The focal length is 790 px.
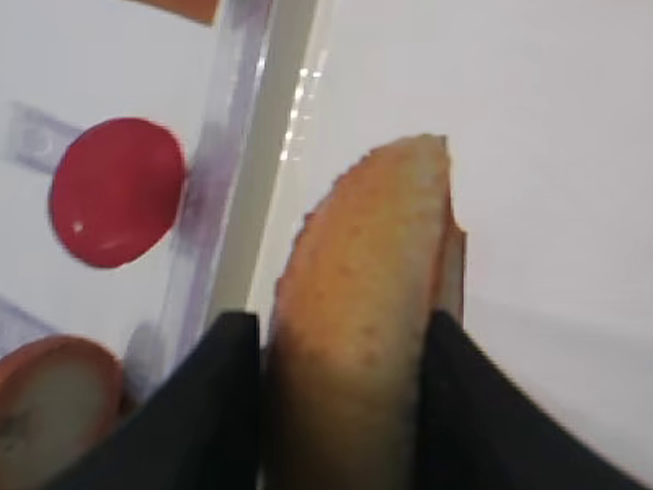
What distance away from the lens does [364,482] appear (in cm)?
10.1

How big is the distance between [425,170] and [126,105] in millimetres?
378

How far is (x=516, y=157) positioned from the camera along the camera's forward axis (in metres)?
0.345

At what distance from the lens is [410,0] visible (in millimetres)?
368

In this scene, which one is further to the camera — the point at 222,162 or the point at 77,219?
the point at 222,162

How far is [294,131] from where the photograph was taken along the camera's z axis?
0.404 m

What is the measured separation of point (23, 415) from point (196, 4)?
8.87 inches

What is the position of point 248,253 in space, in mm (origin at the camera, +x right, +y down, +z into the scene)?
(-40, 5, 415)

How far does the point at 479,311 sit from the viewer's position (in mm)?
357

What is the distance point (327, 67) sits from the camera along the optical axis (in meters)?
0.393

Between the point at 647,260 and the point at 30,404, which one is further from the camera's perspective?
the point at 30,404

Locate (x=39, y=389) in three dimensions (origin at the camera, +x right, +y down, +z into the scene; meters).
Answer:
(-0.145, 0.073, 0.414)

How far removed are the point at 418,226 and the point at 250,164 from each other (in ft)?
0.964

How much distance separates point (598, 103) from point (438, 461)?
0.262 m

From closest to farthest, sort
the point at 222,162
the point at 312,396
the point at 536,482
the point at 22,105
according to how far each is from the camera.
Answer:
the point at 536,482, the point at 312,396, the point at 222,162, the point at 22,105

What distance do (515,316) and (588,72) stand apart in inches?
4.25

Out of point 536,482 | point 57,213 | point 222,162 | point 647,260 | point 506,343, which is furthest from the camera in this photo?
point 222,162

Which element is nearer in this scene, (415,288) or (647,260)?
(415,288)

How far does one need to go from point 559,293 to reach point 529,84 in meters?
0.090

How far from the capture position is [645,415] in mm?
324

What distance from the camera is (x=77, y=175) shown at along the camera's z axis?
0.384 meters

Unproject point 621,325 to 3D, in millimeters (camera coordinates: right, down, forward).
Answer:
(120, 33, 326)

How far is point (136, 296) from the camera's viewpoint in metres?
0.471
